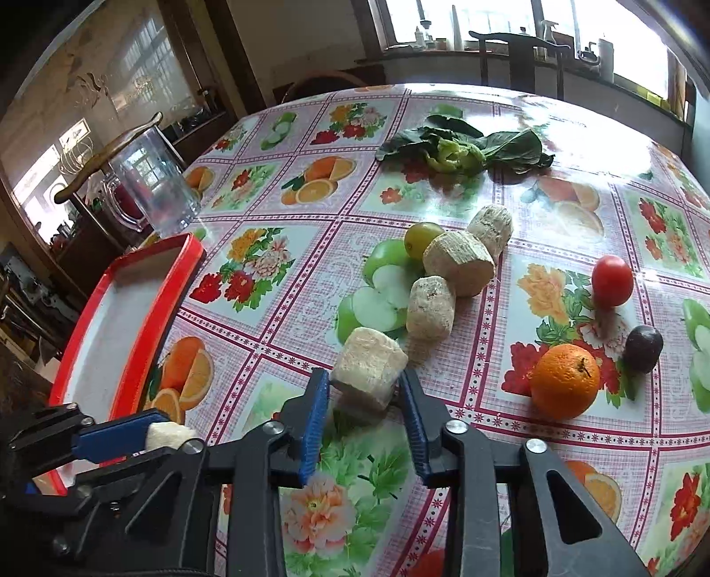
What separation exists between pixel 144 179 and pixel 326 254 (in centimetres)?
28.6

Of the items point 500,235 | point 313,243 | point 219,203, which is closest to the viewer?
point 500,235

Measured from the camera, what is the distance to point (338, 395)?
5.27 inches

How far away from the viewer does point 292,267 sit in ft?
0.647

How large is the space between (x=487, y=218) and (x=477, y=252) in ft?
0.125

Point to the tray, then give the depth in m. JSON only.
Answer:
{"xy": [178, 284], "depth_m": 0.199}

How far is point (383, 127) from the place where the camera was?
286 mm

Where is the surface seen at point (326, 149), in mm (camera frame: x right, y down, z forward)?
(-44, -193, 297)

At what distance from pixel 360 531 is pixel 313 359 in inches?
3.74

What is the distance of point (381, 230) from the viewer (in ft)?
0.655

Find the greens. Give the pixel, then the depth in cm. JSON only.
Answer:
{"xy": [462, 149], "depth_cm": 19.6}

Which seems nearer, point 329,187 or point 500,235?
point 500,235

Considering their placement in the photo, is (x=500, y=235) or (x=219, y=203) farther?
(x=219, y=203)

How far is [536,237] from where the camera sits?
0.164 meters

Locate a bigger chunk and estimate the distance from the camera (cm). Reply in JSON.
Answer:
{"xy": [368, 374], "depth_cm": 11.2}

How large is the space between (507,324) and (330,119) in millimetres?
353

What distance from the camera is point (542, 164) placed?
0.623 ft

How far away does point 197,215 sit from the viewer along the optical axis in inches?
12.56

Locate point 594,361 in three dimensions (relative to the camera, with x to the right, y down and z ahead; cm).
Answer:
(10.3, 2.5, 8.7)

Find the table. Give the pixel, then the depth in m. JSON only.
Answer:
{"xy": [510, 426], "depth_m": 0.105}

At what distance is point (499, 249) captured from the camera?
15.0cm
